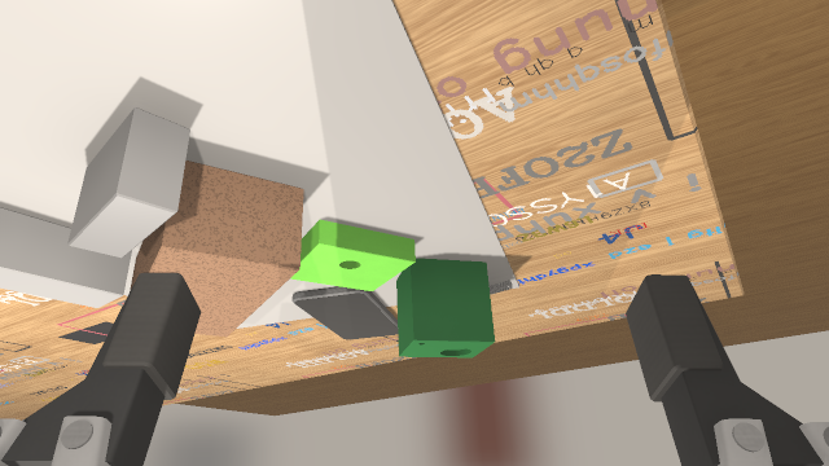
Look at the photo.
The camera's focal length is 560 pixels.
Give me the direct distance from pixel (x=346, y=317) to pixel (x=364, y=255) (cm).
17.2 cm

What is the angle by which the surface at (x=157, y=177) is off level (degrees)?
90 deg

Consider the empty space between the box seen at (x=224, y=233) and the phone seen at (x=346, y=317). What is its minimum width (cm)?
6.3 cm

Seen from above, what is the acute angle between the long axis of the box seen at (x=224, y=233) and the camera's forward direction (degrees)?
33 deg

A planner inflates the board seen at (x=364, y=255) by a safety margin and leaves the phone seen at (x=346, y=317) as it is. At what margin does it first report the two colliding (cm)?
3.0 cm

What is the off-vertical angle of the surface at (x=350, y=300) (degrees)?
89 deg

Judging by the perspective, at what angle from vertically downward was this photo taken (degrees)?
64 deg

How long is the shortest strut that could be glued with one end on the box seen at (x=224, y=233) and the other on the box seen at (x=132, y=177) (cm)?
0.5 cm

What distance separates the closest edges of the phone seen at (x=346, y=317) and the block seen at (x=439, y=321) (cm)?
2.7 cm

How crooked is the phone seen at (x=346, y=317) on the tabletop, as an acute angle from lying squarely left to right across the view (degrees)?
77 deg

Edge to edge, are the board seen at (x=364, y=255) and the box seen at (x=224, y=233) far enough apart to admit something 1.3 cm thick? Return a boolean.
true

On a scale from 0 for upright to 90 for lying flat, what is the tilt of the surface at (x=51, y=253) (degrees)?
0 deg

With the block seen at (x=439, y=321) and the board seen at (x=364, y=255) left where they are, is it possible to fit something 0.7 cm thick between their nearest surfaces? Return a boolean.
true

